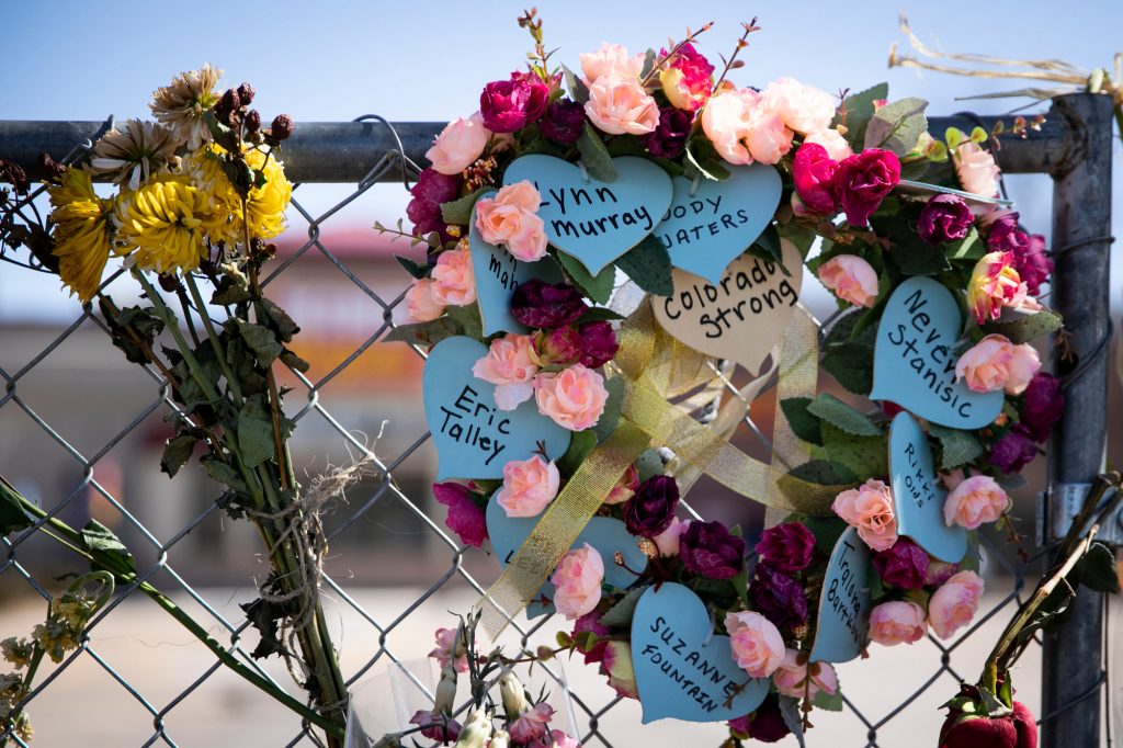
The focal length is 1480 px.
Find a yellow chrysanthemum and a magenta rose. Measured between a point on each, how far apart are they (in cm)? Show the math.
Yellow chrysanthemum: pixel (80, 233), depth ≈ 78.5 cm
Magenta rose: pixel (547, 305), depth ≈ 77.8 cm
Offset across the image ≈ 25.0 cm
Depth offset = 78.5 - 77.8 = 0.7 cm
Total distance = √(offset across the image² + depth offset²) = √(25.0² + 0.7²) = 25.0 cm
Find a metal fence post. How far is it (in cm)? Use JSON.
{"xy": [1081, 394], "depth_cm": 88.0}
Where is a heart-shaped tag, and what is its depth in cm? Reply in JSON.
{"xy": [596, 205], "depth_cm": 79.3}
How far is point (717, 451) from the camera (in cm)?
85.9
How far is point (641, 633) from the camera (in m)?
0.815
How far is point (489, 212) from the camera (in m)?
0.767
